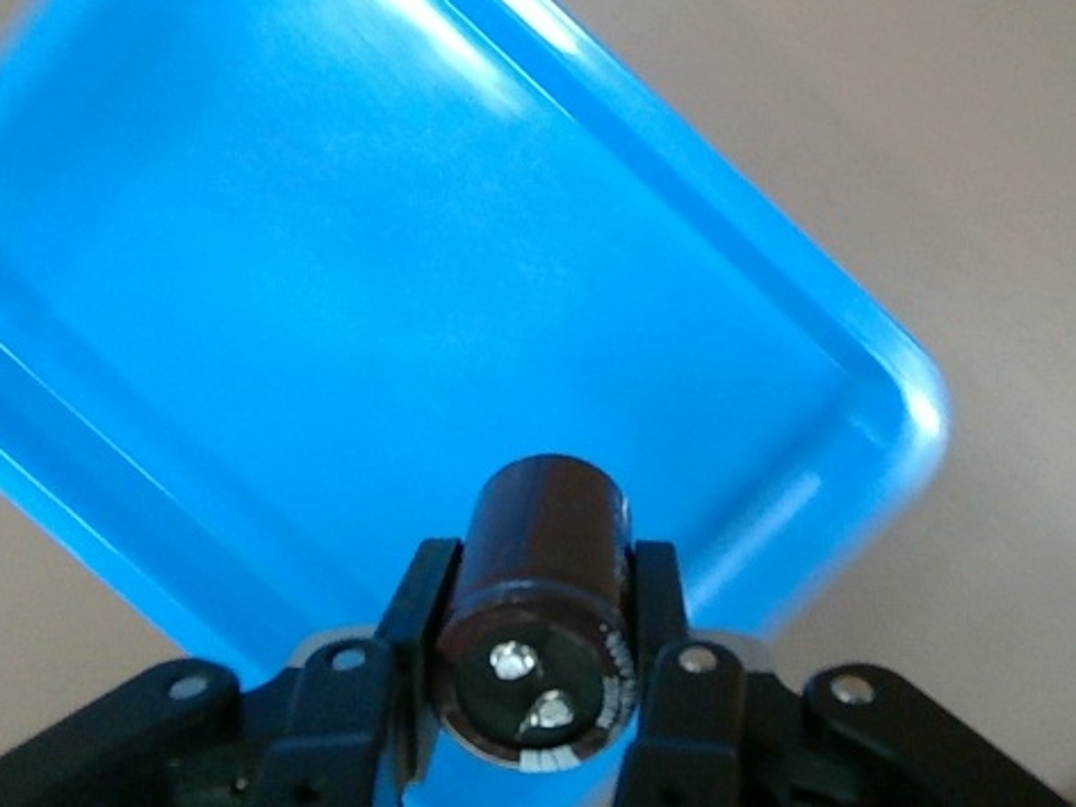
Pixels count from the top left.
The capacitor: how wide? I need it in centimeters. 2.6 centimeters
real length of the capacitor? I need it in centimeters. 5.3 centimeters
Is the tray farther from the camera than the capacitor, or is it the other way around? the tray
